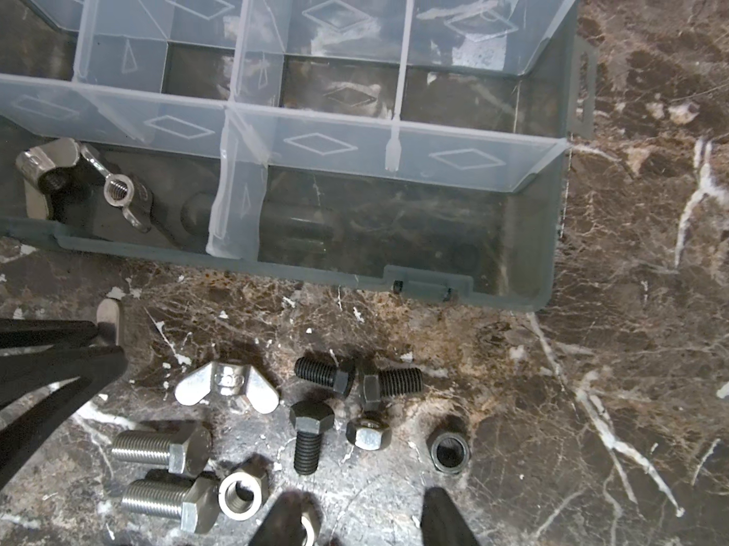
Tallying items from right to left across the image, does the marble get tallied before the black bolt at (313,371)?
yes
If the black bolt at (313,371) and the marble got mixed up and traded places, where would the marble sit relative to the black bolt at (313,371) afterward, left or right?
left
